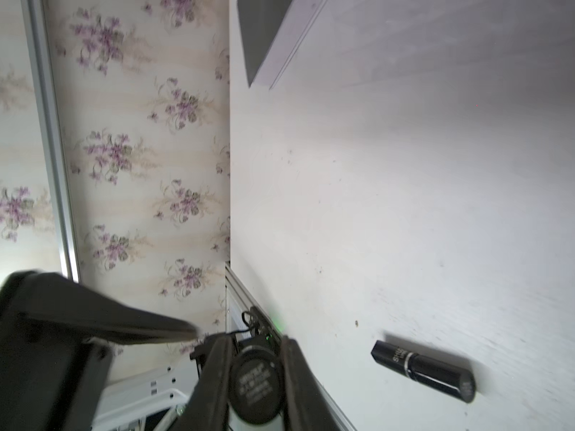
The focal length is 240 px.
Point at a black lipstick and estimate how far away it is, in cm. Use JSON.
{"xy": [437, 374], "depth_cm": 18.4}
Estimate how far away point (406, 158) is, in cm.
21.3
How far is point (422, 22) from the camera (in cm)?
19.2
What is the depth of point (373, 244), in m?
0.250
